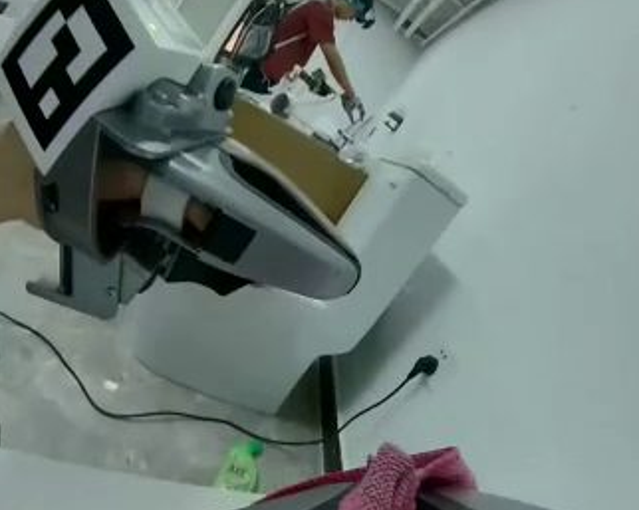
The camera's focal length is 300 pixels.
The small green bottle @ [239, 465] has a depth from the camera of 52.7 cm.
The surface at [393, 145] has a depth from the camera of 184.7 cm.
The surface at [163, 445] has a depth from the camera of 54.3 cm.
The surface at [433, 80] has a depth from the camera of 193.4 cm.
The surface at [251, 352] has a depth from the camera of 63.7 cm.
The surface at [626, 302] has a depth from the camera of 23.5 cm.
